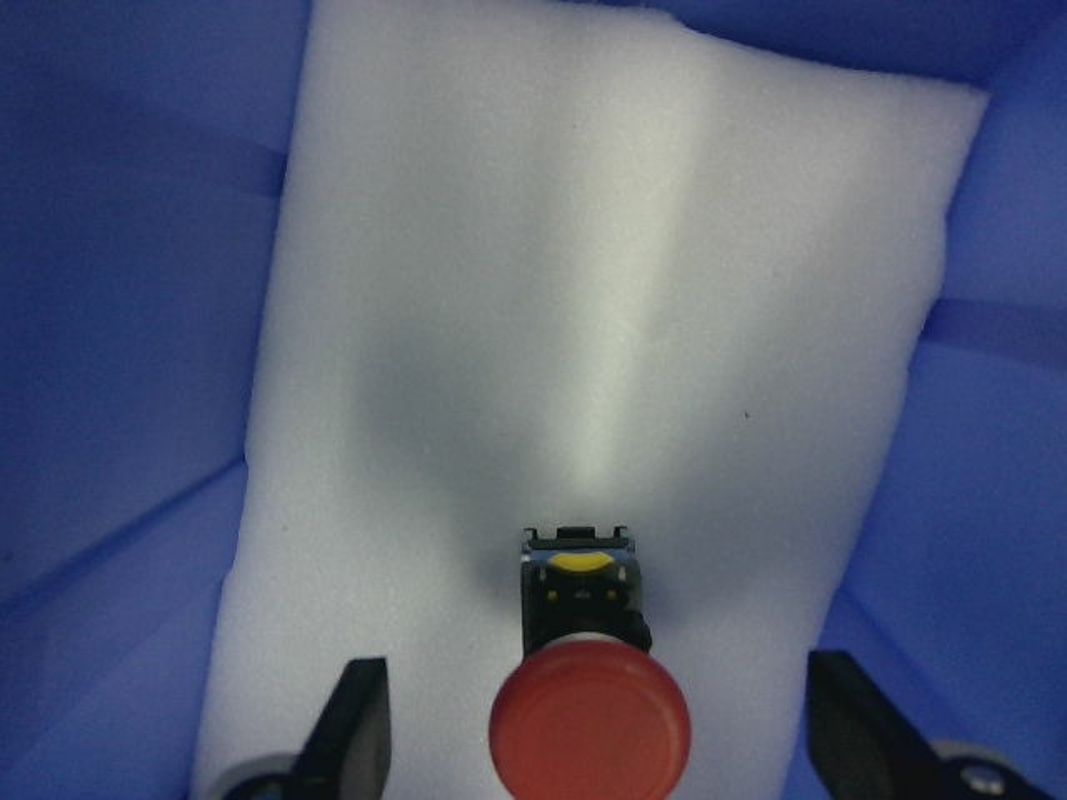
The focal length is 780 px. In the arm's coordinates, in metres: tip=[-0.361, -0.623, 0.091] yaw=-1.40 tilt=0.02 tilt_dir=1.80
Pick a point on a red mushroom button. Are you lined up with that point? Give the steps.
Red mushroom button: at (587, 725)
Going straight down, the gripper lands at: (593, 679)
Error right in the picture: about -0.002 m
Error up in the picture: about -0.003 m
Picture right, in the arm's axes = (cos(yaw), sin(yaw)) = (cos(-1.40), sin(-1.40)) = (0.170, -0.985)
Picture up, in the arm's axes = (-sin(yaw), cos(yaw)) = (0.985, 0.170)
Move = error right * picture right + error up * picture up = -0.002 * (0.170, -0.985) + (-0.003) * (0.985, 0.170) = (-0.003, 0.001) m
Target = tip + move = (-0.361, -0.623) + (-0.003, 0.001) = (-0.364, -0.622) m
Length of the move = sqrt((-0.003)^2 + 0.001^2) = 0.003 m
Lined up (within 0.02 m)? 0.003 < 0.02, so yes
